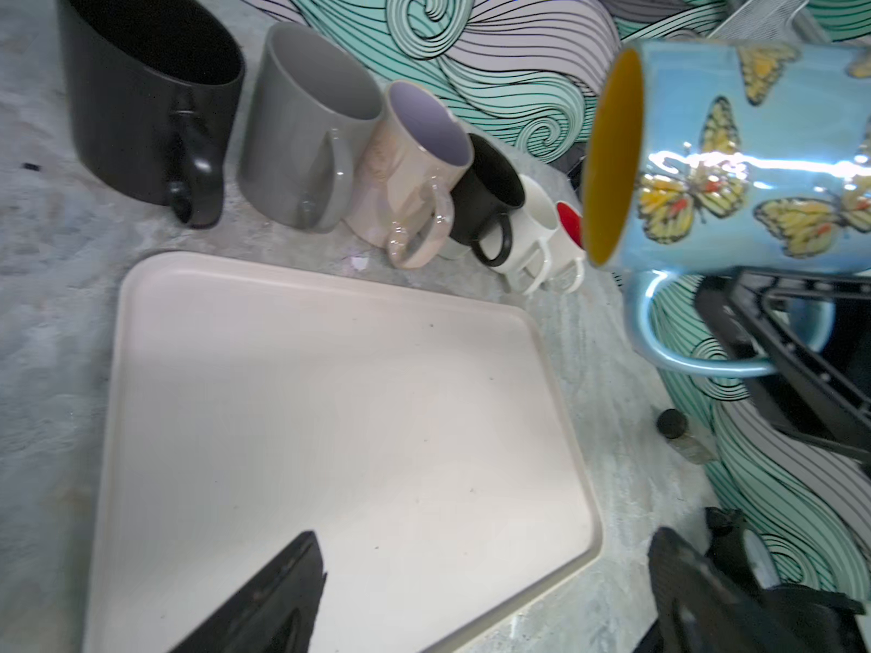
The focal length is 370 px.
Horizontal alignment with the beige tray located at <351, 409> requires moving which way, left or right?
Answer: left
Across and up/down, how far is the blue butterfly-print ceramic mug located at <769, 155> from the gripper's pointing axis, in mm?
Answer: 97 mm to the right / 83 mm up
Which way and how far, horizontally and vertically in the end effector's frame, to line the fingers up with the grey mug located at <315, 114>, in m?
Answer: 0.111 m to the left / 0.100 m up
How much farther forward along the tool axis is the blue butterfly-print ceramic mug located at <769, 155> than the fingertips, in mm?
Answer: 74 mm
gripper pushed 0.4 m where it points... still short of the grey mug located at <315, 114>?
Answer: no
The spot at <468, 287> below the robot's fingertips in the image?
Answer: no
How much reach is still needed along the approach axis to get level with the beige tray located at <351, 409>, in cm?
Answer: 16.3 cm
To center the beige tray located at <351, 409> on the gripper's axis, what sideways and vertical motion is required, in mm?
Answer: 101 mm to the left / 87 mm down
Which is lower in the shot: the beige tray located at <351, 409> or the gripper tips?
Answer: the gripper tips
